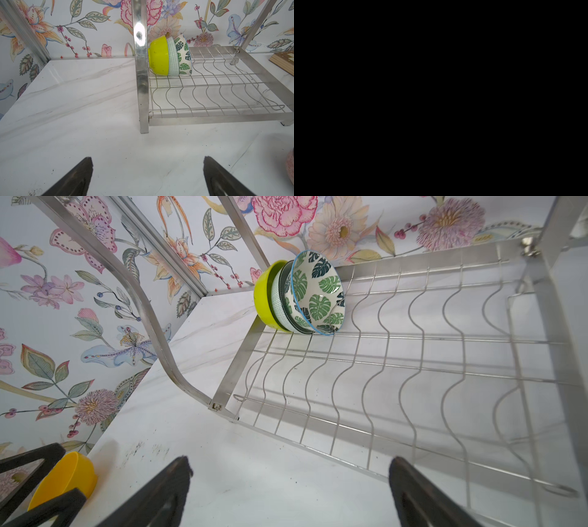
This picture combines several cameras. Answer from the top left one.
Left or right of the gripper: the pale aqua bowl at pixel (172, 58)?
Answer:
Right, that's it.
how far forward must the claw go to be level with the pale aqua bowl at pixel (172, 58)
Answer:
That'd be 26.8 centimetres.
